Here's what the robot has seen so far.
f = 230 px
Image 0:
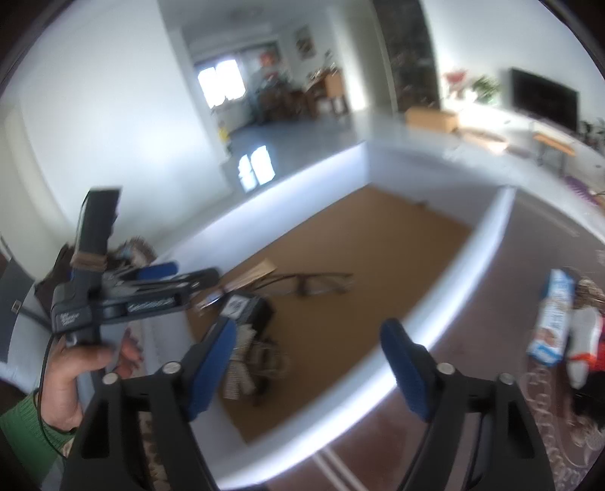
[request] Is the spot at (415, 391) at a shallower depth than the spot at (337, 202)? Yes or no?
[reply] yes
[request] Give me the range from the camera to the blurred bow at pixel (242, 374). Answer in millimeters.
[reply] 173 mm
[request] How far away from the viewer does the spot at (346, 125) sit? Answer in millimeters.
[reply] 2822 mm
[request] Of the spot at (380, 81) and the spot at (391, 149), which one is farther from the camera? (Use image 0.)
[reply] the spot at (380, 81)
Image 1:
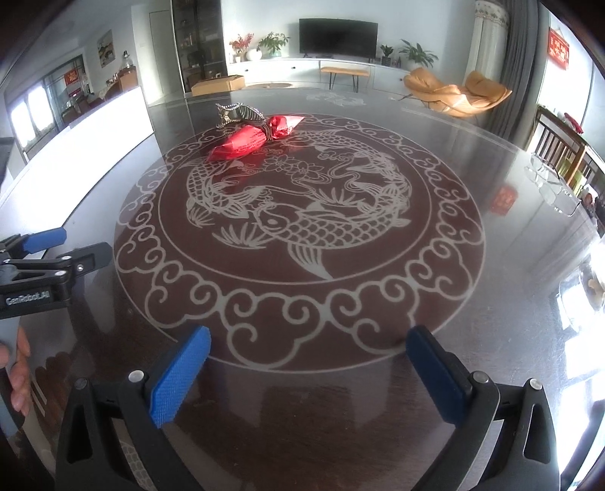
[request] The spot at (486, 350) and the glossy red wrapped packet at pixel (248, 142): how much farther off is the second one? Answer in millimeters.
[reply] 109 mm
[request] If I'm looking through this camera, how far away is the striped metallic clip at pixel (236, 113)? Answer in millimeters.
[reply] 278 mm
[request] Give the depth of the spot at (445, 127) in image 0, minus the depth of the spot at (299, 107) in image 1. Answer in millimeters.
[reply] 1606 mm
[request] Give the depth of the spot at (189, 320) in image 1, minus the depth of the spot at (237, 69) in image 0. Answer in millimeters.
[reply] -3175 mm
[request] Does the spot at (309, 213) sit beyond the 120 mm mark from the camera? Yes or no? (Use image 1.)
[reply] yes
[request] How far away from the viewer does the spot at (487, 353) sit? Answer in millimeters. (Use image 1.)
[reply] 105 mm
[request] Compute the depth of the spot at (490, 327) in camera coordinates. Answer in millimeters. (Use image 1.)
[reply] 115 mm
